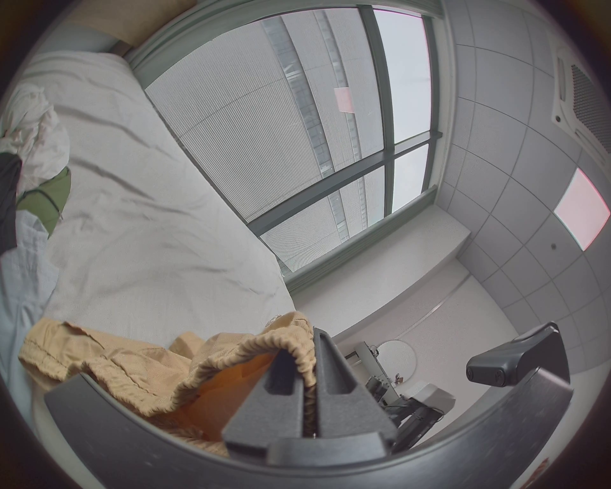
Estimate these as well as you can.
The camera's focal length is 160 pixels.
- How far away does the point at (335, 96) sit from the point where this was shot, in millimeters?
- 1016 millimeters.
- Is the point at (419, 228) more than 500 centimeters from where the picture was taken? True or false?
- False.
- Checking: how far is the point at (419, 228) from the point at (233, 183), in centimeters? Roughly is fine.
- 248 centimeters.
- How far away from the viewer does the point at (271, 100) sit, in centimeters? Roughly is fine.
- 90 centimeters.
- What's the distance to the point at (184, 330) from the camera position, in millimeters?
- 294 millimeters.
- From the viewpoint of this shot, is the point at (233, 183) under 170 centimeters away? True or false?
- True.
